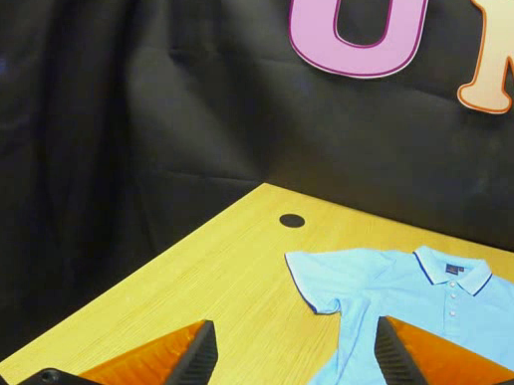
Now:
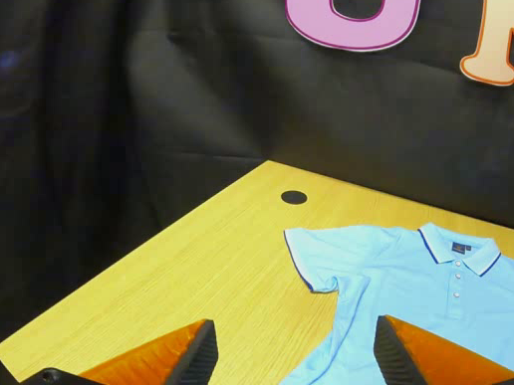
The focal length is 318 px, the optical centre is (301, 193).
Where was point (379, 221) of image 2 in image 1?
[375, 244]
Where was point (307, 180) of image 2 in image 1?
[304, 204]
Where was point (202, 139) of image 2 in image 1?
[200, 160]
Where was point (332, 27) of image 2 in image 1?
[334, 52]
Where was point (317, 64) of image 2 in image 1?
[317, 88]
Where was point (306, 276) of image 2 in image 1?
[308, 298]
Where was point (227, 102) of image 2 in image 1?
[226, 124]
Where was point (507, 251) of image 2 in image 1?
[498, 271]
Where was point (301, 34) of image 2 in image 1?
[303, 58]
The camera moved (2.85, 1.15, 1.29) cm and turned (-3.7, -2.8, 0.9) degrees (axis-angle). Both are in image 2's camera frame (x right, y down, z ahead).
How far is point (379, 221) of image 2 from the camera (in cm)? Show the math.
Same point in image 1: (375, 244)
Lens distortion: too large to triangulate
Depth by eye ≈ 59.0 cm
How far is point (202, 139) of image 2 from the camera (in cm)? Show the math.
Same point in image 1: (200, 160)
Lens distortion: too large to triangulate
Depth by eye ≈ 75.3 cm
